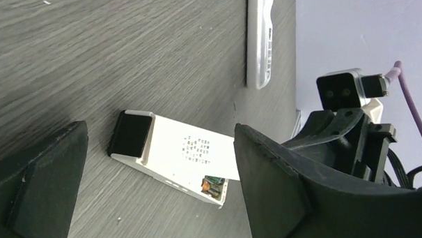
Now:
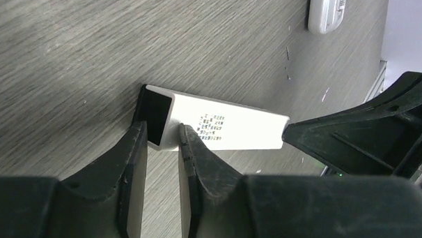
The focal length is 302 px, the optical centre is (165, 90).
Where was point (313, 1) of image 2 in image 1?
[249, 64]
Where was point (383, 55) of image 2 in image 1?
[297, 106]
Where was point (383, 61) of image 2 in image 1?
[298, 111]
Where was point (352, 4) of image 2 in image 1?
[273, 66]
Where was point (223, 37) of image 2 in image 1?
[194, 93]
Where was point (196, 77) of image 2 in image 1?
hidden
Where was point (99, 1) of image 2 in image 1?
[121, 69]
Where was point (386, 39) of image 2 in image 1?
[298, 92]
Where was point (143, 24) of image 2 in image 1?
[146, 85]
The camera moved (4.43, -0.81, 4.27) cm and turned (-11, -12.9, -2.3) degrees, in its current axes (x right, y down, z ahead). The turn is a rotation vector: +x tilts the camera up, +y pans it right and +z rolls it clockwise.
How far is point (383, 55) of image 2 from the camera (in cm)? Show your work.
Same point in image 1: (297, 106)
Lens distortion: small
Corrected for the turn = (297, 106) rotated by (11, 12.9, 2.3) degrees = (390, 53)
Shift in x = 390 - 383 = 7 px, too small to triangulate
Depth by eye: about 62.1 cm
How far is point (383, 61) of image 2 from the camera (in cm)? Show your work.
Same point in image 1: (298, 111)
Lens distortion: small
Corrected for the turn = (298, 111) rotated by (11, 12.9, 2.3) degrees = (391, 59)
Shift in x = 391 - 383 = 8 px, too small to triangulate
Depth by eye: about 62.8 cm
